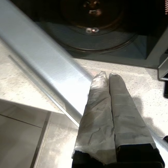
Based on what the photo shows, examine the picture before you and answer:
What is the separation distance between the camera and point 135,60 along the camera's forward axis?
0.413m

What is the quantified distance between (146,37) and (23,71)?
32.7 cm

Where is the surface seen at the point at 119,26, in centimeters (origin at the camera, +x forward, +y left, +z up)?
(43.4, -9.2, 14.5)

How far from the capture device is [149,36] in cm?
40.8

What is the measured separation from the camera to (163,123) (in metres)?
0.409

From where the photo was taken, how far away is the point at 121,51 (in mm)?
412

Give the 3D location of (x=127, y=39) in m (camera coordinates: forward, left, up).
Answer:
(0.422, -0.109, 0.110)

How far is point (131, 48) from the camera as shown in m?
0.414

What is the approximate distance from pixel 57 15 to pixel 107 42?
15.1 cm

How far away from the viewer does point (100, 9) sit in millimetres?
451

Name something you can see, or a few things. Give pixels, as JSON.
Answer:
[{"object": "open door", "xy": [39, 53]}]

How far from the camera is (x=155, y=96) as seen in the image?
17.01 inches

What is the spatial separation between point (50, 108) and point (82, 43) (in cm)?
18.0

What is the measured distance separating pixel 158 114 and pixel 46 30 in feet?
1.153

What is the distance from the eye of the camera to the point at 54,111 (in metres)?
0.418
